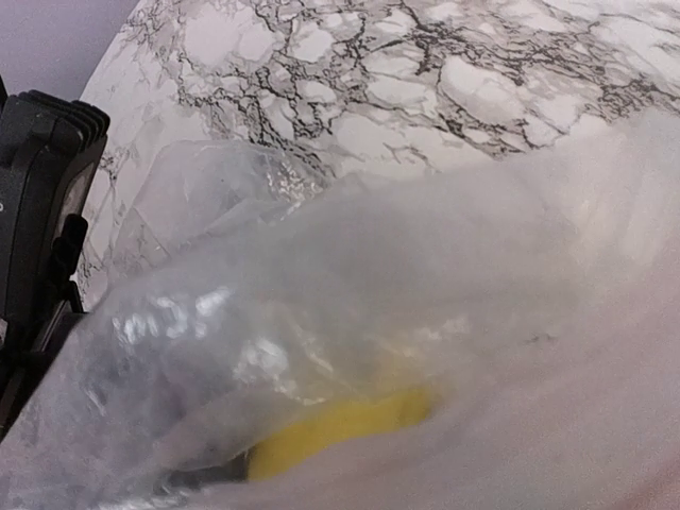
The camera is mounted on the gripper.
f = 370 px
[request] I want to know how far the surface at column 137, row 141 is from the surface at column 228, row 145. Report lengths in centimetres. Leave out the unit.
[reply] 10.0
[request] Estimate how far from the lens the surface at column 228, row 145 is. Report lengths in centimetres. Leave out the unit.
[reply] 18.2
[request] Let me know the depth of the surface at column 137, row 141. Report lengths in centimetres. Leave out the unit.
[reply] 22.9
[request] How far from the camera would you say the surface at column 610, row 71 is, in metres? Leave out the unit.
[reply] 0.102
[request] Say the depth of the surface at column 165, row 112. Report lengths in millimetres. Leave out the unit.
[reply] 218
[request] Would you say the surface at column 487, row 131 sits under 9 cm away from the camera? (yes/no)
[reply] no
